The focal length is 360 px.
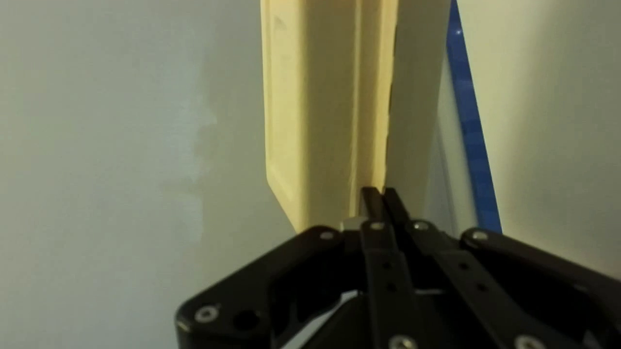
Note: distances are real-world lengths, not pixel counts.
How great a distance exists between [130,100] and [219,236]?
0.774 feet

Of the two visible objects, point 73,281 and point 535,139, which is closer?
point 535,139

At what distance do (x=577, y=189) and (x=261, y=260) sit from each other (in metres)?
0.331

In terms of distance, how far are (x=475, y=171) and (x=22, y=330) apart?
2.056 feet

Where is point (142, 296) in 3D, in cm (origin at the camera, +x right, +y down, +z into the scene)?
(-22.8, 16.2, 47.7)

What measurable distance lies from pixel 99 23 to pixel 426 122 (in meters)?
0.558

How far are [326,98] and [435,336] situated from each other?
10.5 centimetres

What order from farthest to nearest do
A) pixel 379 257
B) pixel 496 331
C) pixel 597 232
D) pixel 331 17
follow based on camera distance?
pixel 597 232 → pixel 331 17 → pixel 379 257 → pixel 496 331

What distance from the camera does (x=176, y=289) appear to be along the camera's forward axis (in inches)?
18.92

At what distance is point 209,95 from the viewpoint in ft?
1.703

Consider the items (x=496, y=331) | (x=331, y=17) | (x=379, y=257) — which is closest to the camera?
(x=496, y=331)

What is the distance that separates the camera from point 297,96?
157mm

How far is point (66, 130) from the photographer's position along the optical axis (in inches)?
19.70

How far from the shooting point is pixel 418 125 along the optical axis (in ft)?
0.537

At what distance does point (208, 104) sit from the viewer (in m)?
0.517

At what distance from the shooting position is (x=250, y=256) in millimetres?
495

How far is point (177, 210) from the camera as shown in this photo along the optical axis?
0.494 meters

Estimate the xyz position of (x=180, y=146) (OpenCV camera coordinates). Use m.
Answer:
(-0.188, -0.042, 0.506)

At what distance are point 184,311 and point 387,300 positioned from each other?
4.8cm

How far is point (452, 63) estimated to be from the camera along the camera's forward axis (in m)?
0.523

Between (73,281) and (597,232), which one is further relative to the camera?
(73,281)

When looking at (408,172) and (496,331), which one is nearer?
(496,331)

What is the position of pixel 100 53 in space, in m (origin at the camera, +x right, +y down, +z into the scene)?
(-0.313, -0.180, 0.525)
